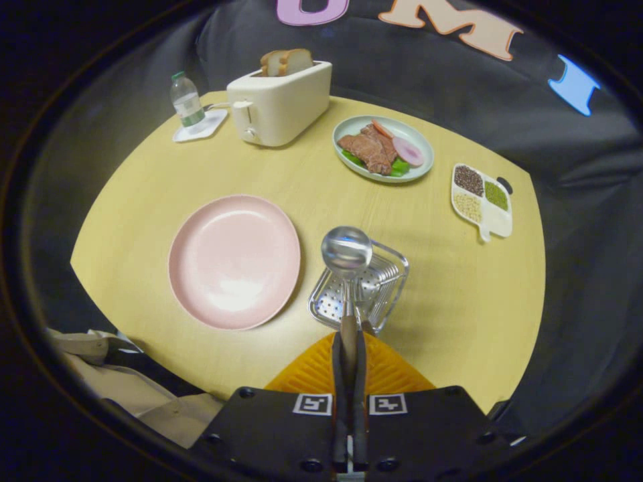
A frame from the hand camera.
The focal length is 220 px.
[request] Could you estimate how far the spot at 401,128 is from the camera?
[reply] About 41.2 centimeters.
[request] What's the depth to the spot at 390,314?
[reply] About 28.4 centimeters.
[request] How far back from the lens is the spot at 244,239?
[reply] About 31.8 centimeters.
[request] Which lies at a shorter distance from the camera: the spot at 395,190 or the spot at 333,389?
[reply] The spot at 333,389.
